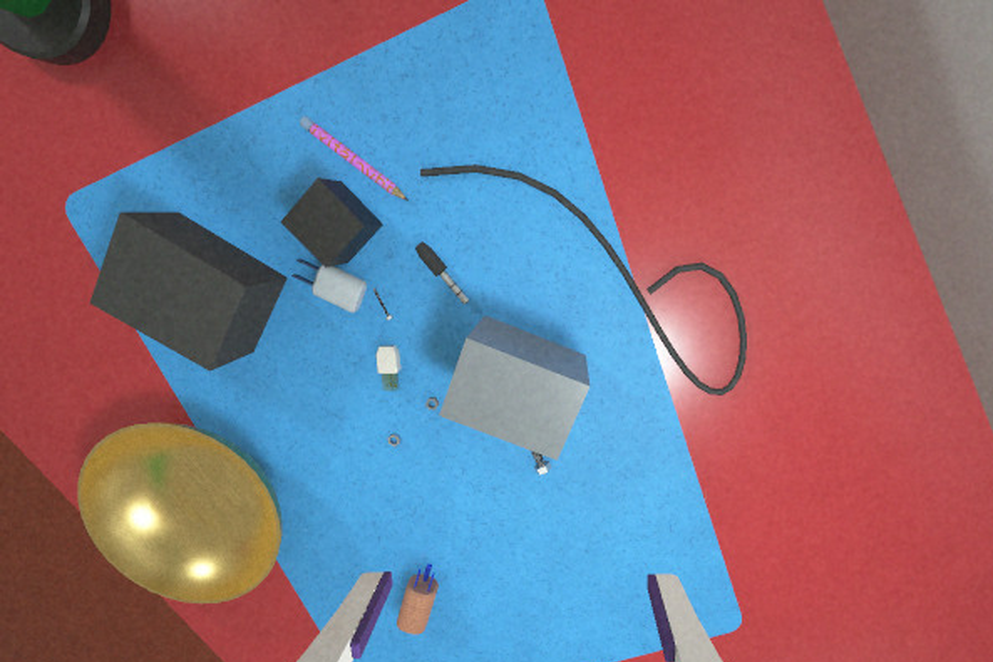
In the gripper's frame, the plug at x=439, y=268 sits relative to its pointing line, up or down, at 2.2in up.
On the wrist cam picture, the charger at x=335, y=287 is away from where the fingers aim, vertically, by 1.6in up.
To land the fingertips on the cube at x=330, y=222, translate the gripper 5.7in to the left, 3.5in up and 10.5in forward.
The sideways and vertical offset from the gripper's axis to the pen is 5.5in to the left and 5.2in up.
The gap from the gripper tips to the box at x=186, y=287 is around 13.9in.
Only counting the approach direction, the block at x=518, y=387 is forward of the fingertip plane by 8.7in.
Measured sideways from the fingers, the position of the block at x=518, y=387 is 0.6in to the left.
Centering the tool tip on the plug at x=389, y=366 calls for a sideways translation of 4.8in to the left.
